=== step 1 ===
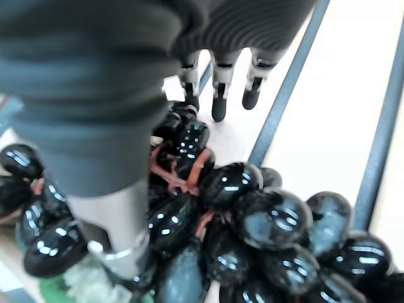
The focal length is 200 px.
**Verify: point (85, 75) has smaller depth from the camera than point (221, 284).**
Yes.

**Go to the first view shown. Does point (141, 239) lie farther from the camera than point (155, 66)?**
Yes.

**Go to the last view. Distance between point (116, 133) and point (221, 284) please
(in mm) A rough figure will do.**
Approximately 77 mm.

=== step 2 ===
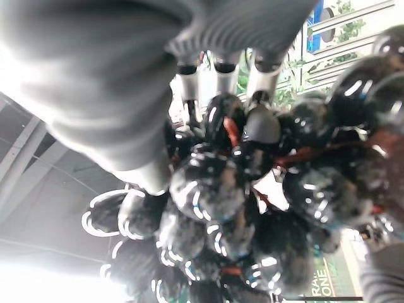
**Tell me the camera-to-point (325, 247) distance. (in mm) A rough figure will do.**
Approximately 79 mm.

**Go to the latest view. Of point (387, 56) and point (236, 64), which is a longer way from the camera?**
Point (236, 64).

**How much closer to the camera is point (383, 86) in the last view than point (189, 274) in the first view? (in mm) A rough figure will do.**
27 mm.

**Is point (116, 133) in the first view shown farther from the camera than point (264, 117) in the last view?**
No.

